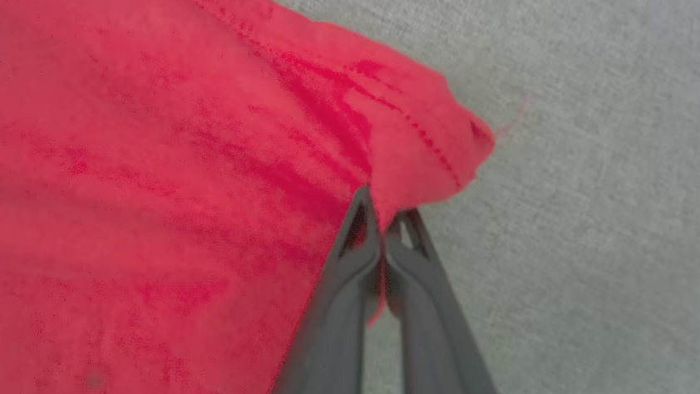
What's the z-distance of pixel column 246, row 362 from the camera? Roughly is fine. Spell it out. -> fourteen centimetres
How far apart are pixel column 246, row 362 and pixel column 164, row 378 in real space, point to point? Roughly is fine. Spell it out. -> three centimetres
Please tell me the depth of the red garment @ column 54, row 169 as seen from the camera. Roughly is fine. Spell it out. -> fourteen centimetres
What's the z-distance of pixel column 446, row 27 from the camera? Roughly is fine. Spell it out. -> fifteen centimetres
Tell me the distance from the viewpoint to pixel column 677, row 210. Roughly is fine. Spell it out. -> fifteen centimetres
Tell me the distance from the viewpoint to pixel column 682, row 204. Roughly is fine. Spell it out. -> sixteen centimetres
